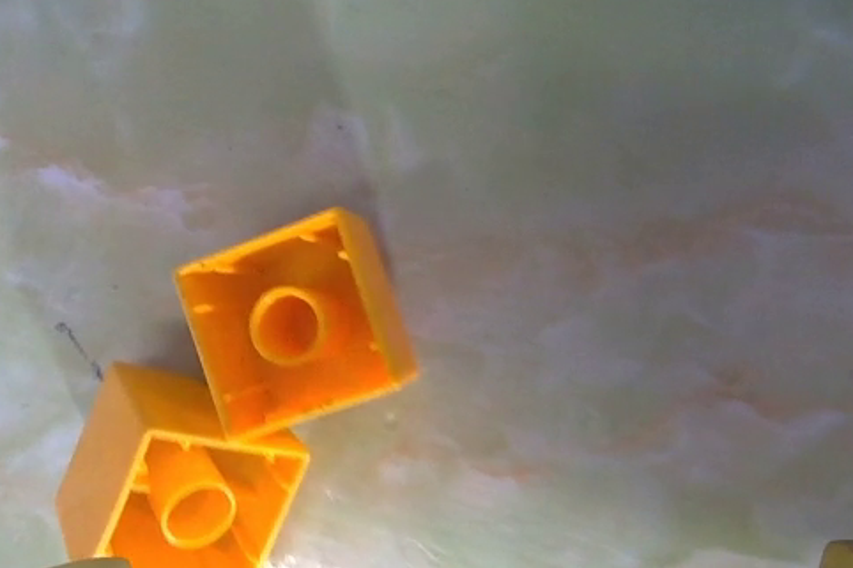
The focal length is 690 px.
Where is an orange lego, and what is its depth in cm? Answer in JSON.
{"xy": [172, 498], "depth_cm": 11.7}
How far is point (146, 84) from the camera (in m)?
0.141
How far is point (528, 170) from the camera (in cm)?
13.2
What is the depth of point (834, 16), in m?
0.124
